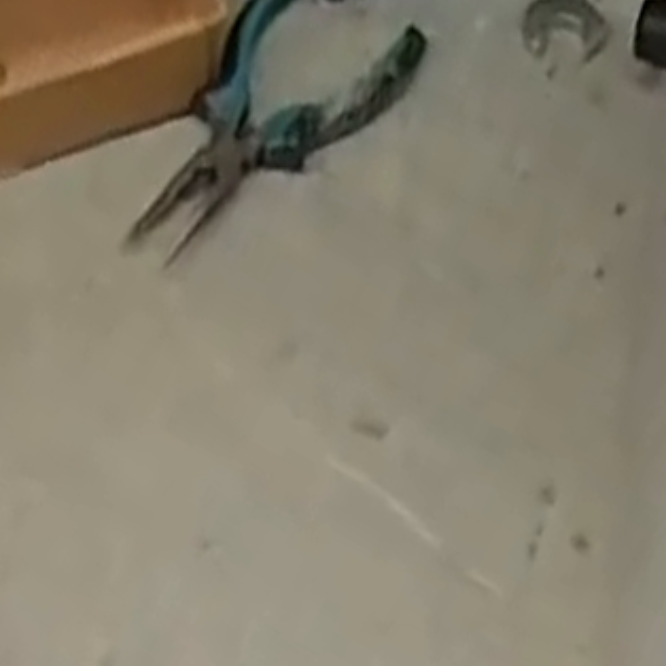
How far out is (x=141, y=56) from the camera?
643 mm

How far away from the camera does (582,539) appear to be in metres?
0.595

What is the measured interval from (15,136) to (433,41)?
0.185 m

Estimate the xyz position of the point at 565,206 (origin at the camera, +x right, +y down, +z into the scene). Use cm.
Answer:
(9.5, -5.1, 66.4)

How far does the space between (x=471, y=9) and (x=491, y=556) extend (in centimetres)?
25.2

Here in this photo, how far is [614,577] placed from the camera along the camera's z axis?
0.585 m

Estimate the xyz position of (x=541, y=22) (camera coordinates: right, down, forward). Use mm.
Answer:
(90, -135, 704)

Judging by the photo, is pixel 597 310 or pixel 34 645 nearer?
pixel 34 645

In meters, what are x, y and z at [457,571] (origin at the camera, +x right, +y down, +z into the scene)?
(0.045, 0.086, 0.591)

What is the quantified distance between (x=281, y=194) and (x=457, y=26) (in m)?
0.118

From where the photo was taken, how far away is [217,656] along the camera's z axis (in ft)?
1.898

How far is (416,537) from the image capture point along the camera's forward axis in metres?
0.597

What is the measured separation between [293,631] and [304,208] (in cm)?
17.5

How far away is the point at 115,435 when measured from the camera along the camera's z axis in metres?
0.608

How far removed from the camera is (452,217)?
2.173 feet

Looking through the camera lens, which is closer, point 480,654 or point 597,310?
point 480,654

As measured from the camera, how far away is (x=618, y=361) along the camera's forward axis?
63.2cm

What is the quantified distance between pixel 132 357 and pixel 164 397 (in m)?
0.021

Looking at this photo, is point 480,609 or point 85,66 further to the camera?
point 85,66

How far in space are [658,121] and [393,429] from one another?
17.6 centimetres

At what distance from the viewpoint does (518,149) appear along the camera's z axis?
0.679m
